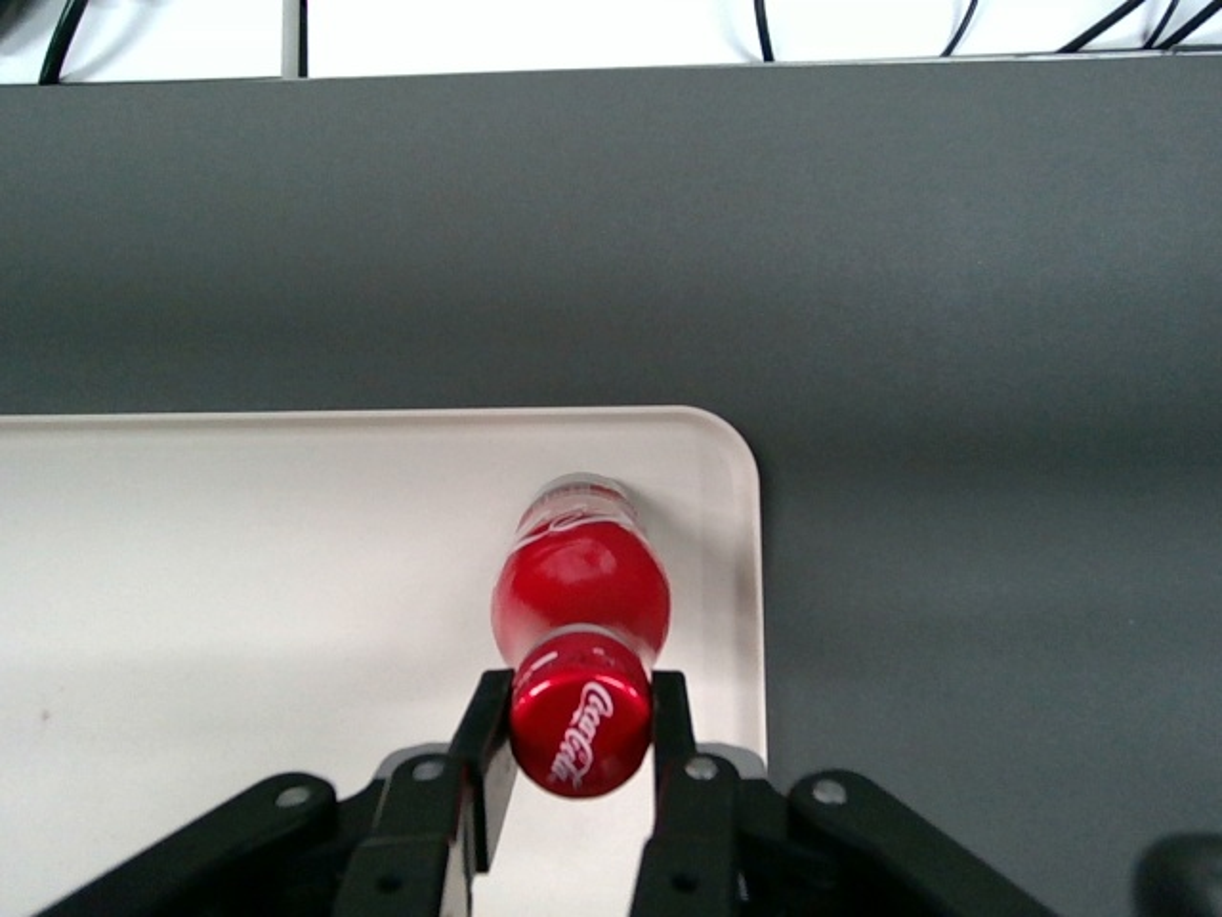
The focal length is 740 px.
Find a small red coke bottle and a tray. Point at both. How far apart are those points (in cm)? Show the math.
Small red coke bottle: pixel (583, 593), depth ≈ 17.4 cm
Tray: pixel (243, 597), depth ≈ 31.8 cm
Difference in the image plane ≈ 15.8 cm
Depth difference = 31.8 − 17.4 = 14.4 cm
Total distance = √(difference in the image plane² + depth difference²) = √(15.8² + 14.4²) = 21.4 cm
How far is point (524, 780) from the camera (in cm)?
31.2
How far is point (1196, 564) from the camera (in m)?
0.32
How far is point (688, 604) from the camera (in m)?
0.32
